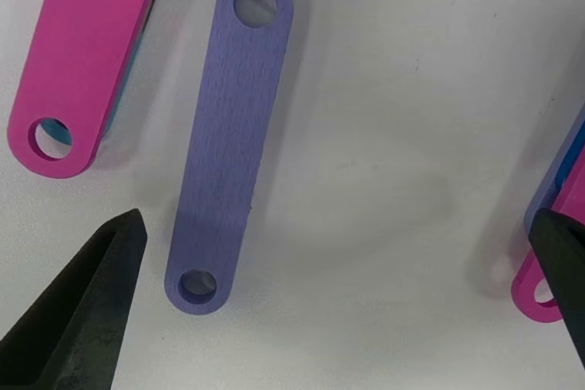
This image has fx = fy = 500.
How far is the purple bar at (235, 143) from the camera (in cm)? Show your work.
Actual size ≈ 1.8 cm
Edges: (191, 134), (263, 149)
Size in the image = √((263 − 191)² + (149 − 134)²) = 74 px
Depth = focal length × actual size ÷ size in the image = 500 × 1.8 ÷ 74 = 12.2 cm
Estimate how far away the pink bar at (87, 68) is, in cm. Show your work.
Actual size ≈ 2.1 cm
Edges: (30, 48), (122, 81)
Size in the image = √((122 − 30)² + (81 − 48)²) = 98 px
Depth = focal length × actual size ÷ size in the image = 500 × 2.1 ÷ 98 = 10.7 cm
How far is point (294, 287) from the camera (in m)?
0.143
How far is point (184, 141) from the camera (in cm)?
12.9
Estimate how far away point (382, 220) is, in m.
0.140
